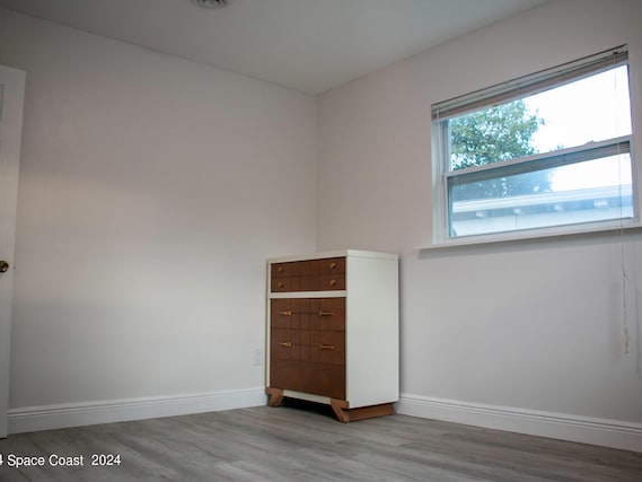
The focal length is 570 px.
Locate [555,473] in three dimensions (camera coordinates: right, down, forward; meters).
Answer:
(0.94, 0.94, 2.29)

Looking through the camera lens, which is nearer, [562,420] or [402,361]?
[562,420]

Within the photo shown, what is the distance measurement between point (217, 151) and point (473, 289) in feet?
6.52

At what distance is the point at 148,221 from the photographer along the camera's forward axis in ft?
12.0

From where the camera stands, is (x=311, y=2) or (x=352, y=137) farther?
(x=352, y=137)

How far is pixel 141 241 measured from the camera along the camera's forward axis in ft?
11.8

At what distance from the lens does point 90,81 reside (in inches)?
138

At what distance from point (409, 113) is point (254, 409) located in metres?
2.27

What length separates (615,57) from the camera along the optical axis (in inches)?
115

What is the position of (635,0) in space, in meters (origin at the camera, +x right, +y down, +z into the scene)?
(1.56, -1.19, 2.83)

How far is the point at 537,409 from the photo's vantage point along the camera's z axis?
3026 mm

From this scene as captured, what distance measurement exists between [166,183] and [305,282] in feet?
3.70

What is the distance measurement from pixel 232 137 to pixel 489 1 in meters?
1.93

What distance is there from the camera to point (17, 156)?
10.1 ft

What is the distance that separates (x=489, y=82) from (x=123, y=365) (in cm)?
279

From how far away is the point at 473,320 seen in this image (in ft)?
11.1

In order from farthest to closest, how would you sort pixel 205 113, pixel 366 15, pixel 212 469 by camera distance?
1. pixel 205 113
2. pixel 366 15
3. pixel 212 469

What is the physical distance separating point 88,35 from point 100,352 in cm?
194

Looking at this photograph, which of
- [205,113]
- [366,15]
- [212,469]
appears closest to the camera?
[212,469]

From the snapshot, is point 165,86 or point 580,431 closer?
point 580,431

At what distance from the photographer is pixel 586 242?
291cm

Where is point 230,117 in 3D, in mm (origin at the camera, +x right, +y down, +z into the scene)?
(-654, -890, 4135)

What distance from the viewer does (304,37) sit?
12.0 feet
